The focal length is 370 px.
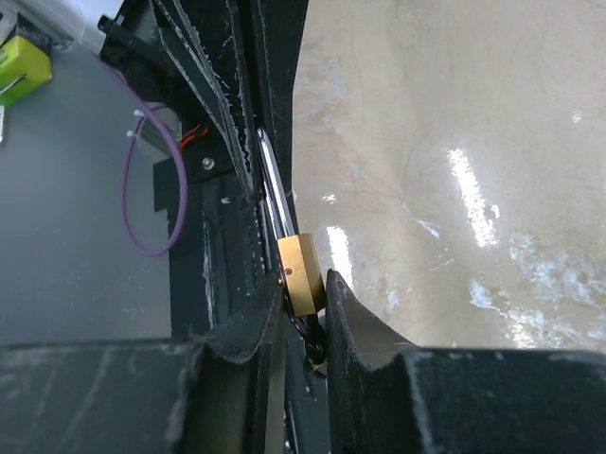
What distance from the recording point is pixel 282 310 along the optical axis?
11.0 centimetres

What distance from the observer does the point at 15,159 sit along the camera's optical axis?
564mm

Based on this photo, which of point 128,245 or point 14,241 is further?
point 14,241

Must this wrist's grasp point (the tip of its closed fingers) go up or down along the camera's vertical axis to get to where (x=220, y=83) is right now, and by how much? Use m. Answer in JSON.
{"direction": "up", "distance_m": 0.063}

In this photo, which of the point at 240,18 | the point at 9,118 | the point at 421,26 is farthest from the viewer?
the point at 9,118

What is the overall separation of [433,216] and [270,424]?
288 mm

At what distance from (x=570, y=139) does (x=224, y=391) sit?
0.36 meters

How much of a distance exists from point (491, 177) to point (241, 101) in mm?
268

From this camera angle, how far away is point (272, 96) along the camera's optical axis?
0.389ft

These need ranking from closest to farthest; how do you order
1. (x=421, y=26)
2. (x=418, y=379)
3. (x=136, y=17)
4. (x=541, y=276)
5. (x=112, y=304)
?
(x=418, y=379), (x=541, y=276), (x=136, y=17), (x=421, y=26), (x=112, y=304)

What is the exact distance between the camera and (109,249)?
1.449 ft

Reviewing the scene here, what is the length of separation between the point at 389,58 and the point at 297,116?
0.11 metres

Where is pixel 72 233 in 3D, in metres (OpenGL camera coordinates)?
(-0.305, 0.000, -0.472)

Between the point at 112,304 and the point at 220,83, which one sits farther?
the point at 112,304

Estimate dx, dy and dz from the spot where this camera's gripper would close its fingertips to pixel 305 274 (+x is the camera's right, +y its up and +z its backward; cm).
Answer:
(0.0, 0.4, 2.8)

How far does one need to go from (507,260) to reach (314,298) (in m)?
0.23

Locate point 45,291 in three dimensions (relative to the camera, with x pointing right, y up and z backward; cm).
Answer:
(-32.9, -7.3, -45.8)

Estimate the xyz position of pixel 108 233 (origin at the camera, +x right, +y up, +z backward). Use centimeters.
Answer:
(-24.6, 0.0, -45.0)

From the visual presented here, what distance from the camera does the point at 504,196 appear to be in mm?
310

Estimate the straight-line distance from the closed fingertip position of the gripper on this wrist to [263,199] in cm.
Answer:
3.7

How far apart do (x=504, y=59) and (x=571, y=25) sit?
61mm

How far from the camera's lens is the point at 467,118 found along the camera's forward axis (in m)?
0.34

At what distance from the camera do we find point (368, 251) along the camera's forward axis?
0.34m

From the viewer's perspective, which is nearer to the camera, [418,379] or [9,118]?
[418,379]

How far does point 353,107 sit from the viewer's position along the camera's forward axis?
15.27 inches

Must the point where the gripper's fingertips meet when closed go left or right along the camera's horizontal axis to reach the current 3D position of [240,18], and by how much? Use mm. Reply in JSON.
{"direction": "left", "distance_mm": 18}

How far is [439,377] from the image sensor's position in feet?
0.10
